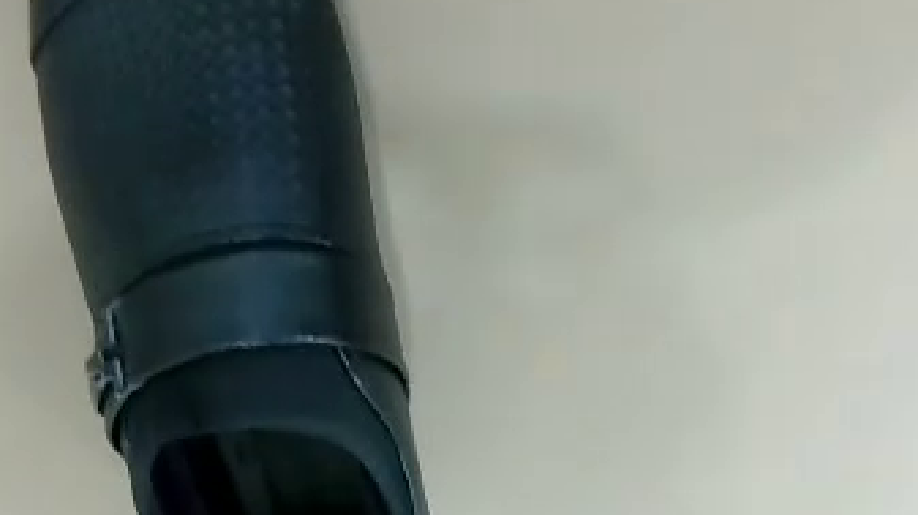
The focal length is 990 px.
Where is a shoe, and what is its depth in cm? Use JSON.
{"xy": [211, 156], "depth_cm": 22.1}
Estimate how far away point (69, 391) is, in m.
0.317
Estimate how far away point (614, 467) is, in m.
0.330
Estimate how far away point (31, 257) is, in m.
0.300
